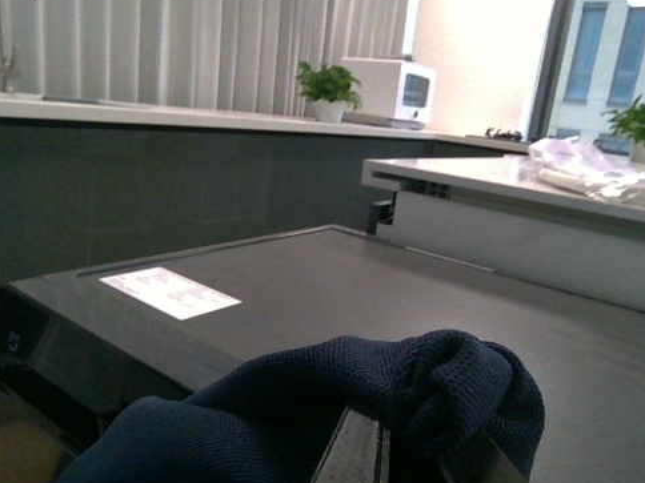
what is distance of pixel (x=504, y=224) to the camera Answer: roughly 77.3 cm
i need the depth for pixel (x=397, y=421) Answer: roughly 7.9 cm
The clothes at (x=311, y=413) is how far from the camera? Answer: roughly 9.6 cm
For the white label at (x=171, y=290) and pixel (x=568, y=403), which is farther from the camera? Answer: the white label at (x=171, y=290)
